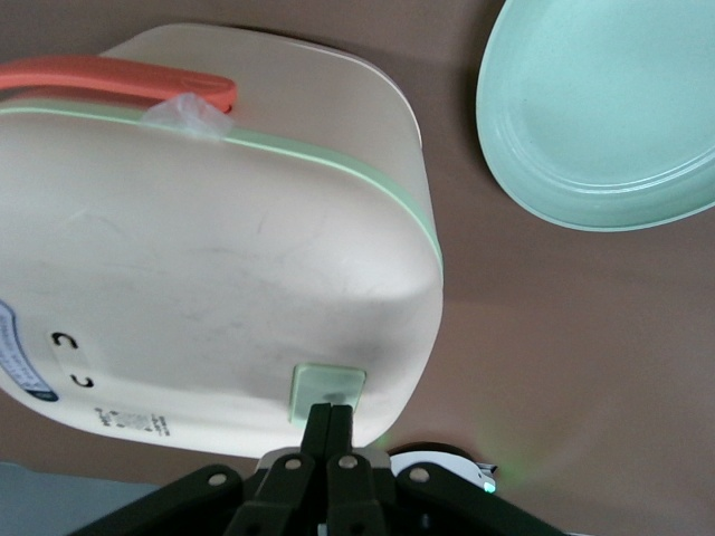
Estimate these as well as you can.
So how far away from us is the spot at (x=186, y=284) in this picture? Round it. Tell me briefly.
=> Around 13 cm.
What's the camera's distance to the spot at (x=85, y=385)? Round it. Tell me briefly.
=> About 17 cm.
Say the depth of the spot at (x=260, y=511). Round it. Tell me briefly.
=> 8 cm from the camera.
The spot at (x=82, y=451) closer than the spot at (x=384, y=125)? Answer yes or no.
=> no
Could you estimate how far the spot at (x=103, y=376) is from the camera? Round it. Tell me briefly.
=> Around 16 cm.
